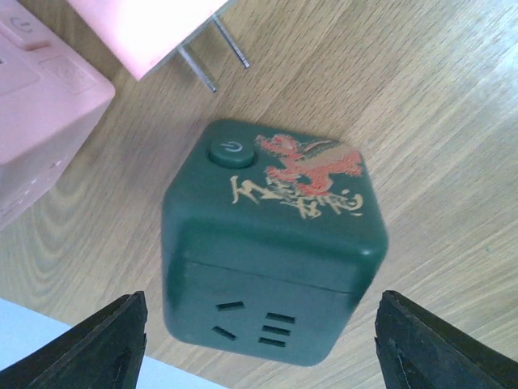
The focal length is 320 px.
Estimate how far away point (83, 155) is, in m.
0.134
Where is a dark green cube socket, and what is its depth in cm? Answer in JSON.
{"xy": [275, 243], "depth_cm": 7.3}
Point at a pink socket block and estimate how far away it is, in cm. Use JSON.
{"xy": [36, 105], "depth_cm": 8.4}
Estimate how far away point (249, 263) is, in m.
0.076
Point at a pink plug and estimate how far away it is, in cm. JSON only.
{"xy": [142, 24], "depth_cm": 7.6}
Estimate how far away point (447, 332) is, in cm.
6.5
